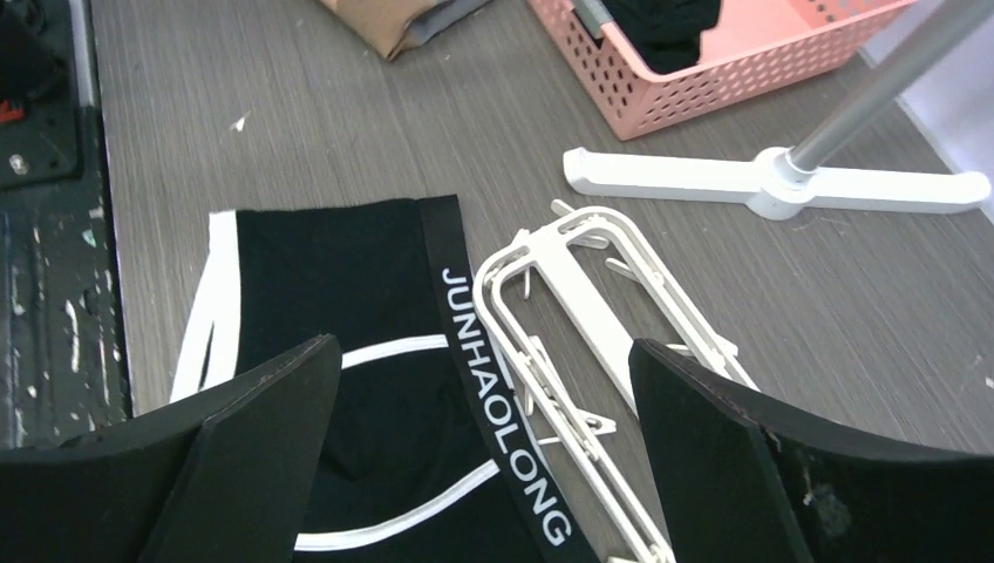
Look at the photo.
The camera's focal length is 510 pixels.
What forward distance along the approach axis separates the fingertips from the underwear at pixel (x=436, y=489)? Tell me briefly.
Answer: Approx. 2.3 cm.
gripper pushed 59 cm where it points... still short of the pink perforated basket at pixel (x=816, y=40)? (Y/N)
Answer: N
